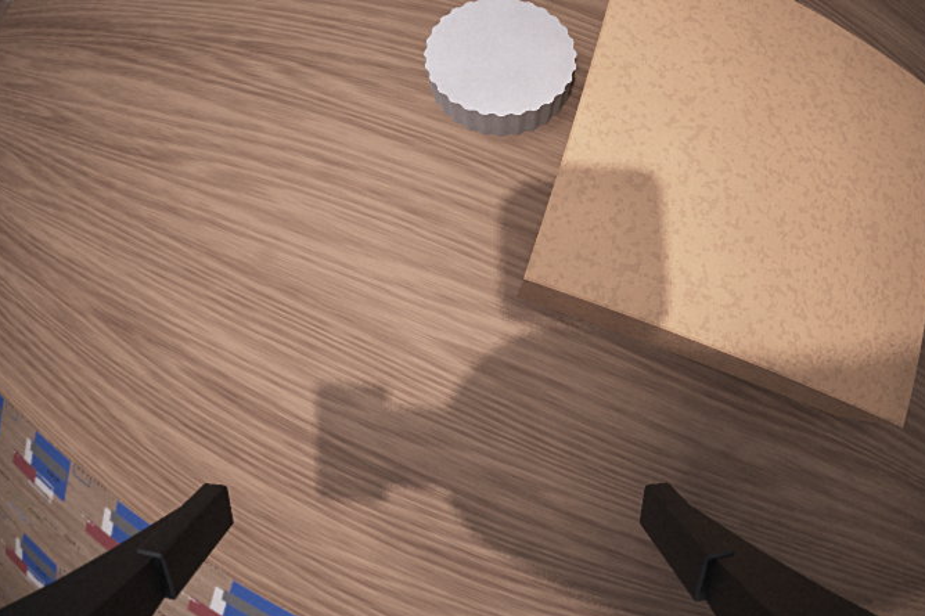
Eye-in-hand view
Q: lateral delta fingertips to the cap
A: 2.4 cm to the right
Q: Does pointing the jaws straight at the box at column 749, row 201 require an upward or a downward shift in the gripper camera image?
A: up
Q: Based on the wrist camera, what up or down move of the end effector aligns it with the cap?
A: 13.2 cm up
